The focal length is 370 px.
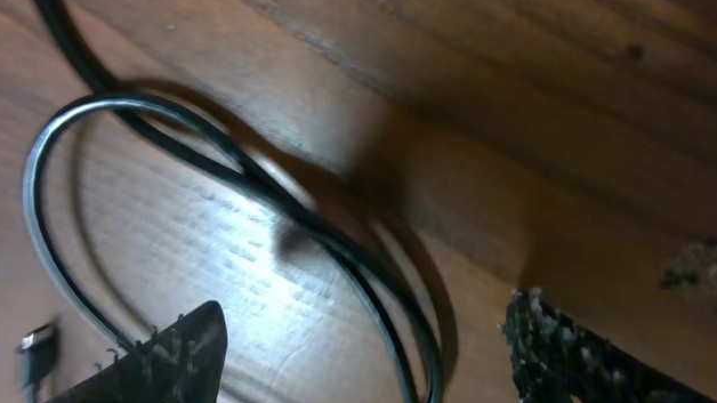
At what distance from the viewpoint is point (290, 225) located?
0.109 meters

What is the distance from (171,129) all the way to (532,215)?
10.1 centimetres

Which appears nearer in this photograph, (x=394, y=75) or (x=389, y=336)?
(x=394, y=75)

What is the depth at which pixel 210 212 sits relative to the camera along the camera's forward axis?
0.112m

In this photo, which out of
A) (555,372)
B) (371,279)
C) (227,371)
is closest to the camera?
(555,372)

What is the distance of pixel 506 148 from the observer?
90 millimetres

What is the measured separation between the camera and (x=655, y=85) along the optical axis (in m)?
0.080

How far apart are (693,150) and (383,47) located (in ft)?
0.244

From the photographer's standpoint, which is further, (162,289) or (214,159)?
(162,289)

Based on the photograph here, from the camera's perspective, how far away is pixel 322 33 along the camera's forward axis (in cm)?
8.8

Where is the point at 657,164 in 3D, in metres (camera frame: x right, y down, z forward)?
(0.070, -0.009, 0.086)

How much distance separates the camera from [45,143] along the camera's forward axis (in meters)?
0.111

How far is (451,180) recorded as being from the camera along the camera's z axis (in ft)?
0.314

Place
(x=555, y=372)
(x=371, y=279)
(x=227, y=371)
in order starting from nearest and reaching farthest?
(x=555, y=372) → (x=371, y=279) → (x=227, y=371)

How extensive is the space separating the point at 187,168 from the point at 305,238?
40 mm

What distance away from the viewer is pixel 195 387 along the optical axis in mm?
83

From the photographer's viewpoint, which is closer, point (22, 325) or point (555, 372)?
point (555, 372)

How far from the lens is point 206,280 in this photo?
0.400 feet

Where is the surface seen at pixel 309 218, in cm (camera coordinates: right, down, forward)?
(-1.4, 0.5, 10.5)

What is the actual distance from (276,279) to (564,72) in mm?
96

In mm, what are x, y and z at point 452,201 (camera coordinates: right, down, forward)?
(25, 0, 98)

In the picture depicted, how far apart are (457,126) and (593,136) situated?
0.031m
